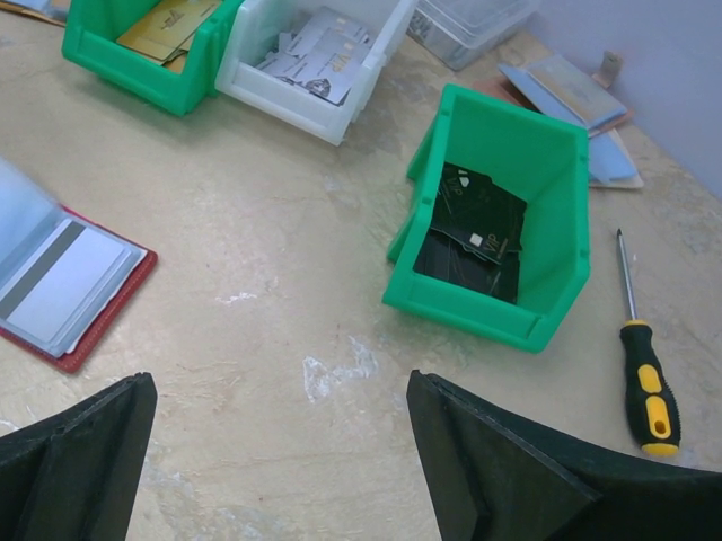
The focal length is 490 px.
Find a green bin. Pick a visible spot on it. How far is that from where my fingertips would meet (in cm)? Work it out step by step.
Where the fingertips would meet: pixel (282, 364), depth ≈ 14.8 cm
Green bin: pixel (493, 138), depth ≈ 40.7 cm
Ahead = object depth − fingertip depth = 40.7 − 14.8 = 25.9 cm
Right of the fingertips ≈ 17.3 cm
Down from the fingertips ≈ -14.2 cm
Straight-line distance = √(ahead² + right² + down²) = √(25.9² + 17.3² + (-14.2)²) = 34.2 cm
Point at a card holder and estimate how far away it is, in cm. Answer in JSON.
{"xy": [62, 267], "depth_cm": 34.5}
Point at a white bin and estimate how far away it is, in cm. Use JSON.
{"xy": [291, 107], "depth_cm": 41.2}
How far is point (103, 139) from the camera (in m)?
0.41
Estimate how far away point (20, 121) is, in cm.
41.1
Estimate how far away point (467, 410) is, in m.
0.10
